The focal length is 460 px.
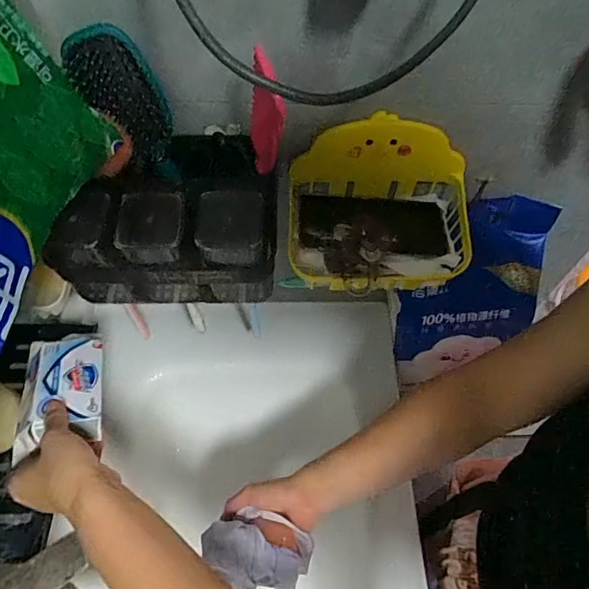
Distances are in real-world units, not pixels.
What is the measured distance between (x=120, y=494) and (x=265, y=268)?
8.94 inches

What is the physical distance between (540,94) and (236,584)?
0.566m

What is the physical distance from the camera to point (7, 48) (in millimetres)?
305

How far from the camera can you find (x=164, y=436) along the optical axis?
696 millimetres

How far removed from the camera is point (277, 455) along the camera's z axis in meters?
0.747

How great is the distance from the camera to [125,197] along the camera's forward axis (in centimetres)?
42.1

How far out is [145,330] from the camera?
2.114ft

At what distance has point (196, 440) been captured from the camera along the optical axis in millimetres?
713

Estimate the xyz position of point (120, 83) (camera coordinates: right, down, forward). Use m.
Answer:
(-0.144, -0.174, 0.380)

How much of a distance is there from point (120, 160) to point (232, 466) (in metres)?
0.521

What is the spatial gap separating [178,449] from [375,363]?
32.8cm

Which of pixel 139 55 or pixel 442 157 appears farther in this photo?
pixel 442 157

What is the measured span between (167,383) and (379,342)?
323 mm

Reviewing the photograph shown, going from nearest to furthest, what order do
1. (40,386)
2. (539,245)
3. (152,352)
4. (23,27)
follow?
(23,27) → (40,386) → (539,245) → (152,352)

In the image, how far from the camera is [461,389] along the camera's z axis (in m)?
0.447

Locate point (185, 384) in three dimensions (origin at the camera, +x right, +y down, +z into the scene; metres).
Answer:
(-0.164, 0.134, 0.692)

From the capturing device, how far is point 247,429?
73.3cm

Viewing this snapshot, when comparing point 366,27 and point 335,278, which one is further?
point 335,278

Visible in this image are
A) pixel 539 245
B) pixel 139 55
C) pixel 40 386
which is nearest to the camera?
pixel 139 55

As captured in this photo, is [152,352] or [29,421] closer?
[29,421]

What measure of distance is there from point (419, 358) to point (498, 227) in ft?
0.747

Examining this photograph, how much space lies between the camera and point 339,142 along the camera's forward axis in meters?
0.460

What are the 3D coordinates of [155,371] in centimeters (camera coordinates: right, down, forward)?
(-20.2, 11.2, 67.2)
